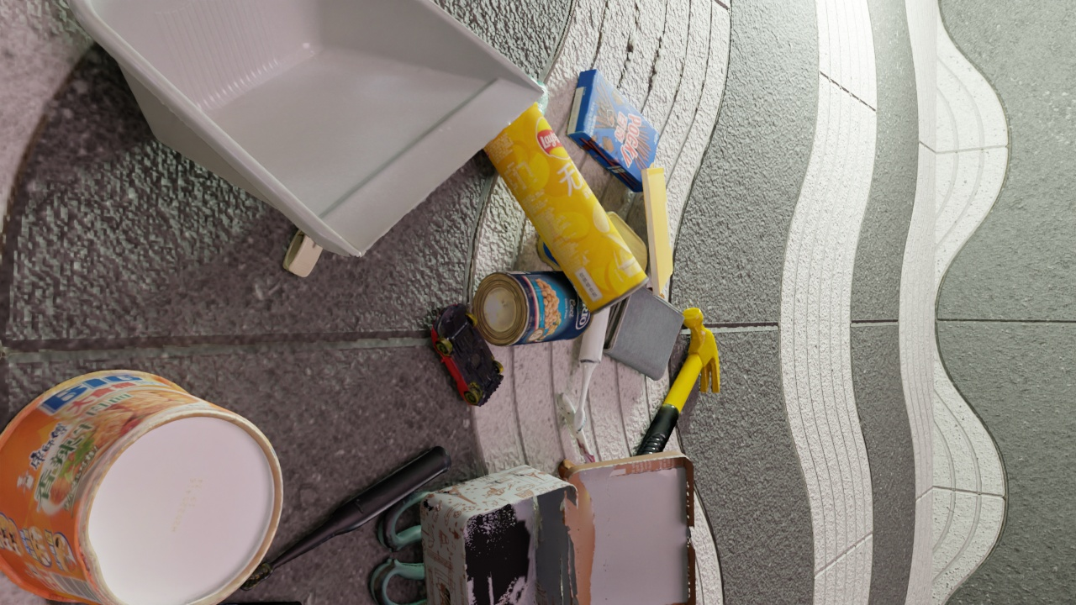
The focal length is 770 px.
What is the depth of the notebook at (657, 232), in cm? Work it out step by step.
Edge pixels: (653, 167), (664, 296)
Real size ≈ 16.1 cm
Apparent size = √((664 − 653)² + (296 − 167)²) = 129 px
Distance = focal length × real size / apparent size = 770 × 16.1 / 129 = 96.1 cm
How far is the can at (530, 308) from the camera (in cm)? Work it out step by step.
Edge pixels: (470, 310), (587, 308)
Real size ≈ 11.9 cm
Apparent size = √((587 − 470)² + (310 − 308)²) = 117 px
Distance = focal length × real size / apparent size = 770 × 11.9 / 117 = 78.3 cm
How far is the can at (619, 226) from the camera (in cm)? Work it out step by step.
Edge pixels: (535, 247), (646, 246)
Real size ≈ 12.4 cm
Apparent size = √((646 − 535)² + (247 − 246)²) = 111 px
Distance = focal length × real size / apparent size = 770 × 12.4 / 111 = 86.0 cm
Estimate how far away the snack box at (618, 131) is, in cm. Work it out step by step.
Edge pixels: (581, 72), (640, 191)
Real size ≈ 16.4 cm
Apparent size = √((640 − 581)² + (191 − 72)²) = 133 px
Distance = focal length × real size / apparent size = 770 × 16.4 / 133 = 94.9 cm
